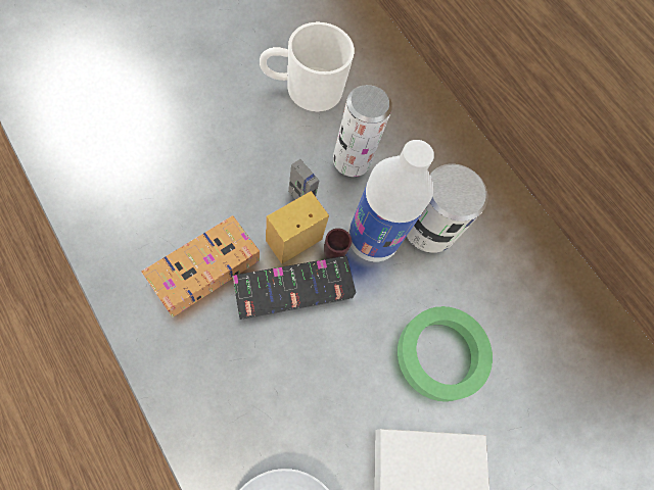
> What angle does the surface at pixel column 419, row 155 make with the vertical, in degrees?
approximately 90 deg
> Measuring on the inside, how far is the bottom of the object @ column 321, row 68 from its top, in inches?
approximately 3.1 in
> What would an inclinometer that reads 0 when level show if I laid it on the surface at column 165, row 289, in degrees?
approximately 0 deg
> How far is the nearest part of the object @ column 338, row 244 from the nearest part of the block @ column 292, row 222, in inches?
approximately 0.2 in
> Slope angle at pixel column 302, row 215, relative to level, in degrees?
approximately 1 deg
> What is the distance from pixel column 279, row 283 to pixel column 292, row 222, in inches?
approximately 3.0 in
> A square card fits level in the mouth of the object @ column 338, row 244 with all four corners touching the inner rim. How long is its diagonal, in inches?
approximately 1.1 in
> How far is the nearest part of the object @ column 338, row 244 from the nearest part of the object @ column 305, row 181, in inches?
approximately 1.9 in
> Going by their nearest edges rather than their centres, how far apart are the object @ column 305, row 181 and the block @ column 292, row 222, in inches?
approximately 0.3 in
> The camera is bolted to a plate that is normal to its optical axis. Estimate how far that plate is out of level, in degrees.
approximately 23 deg
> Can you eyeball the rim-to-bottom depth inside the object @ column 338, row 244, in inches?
approximately 1.3 in
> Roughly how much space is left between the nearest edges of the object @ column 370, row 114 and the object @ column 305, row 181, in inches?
approximately 2.3 in
